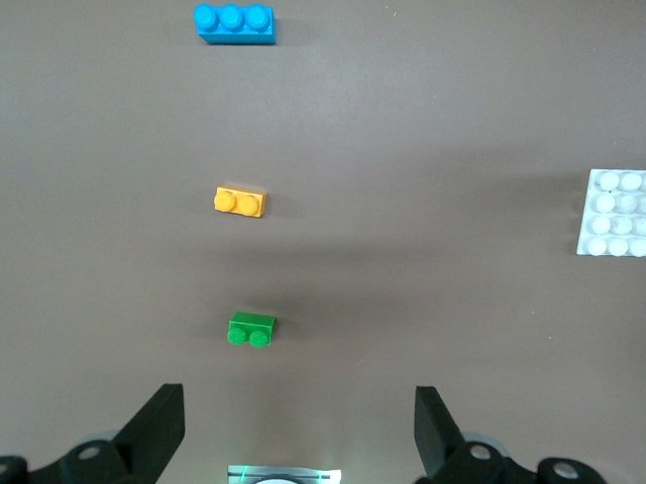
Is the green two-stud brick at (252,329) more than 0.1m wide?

no

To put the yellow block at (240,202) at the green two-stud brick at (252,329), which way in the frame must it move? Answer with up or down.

down

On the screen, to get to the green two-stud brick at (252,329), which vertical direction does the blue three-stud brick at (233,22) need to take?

down

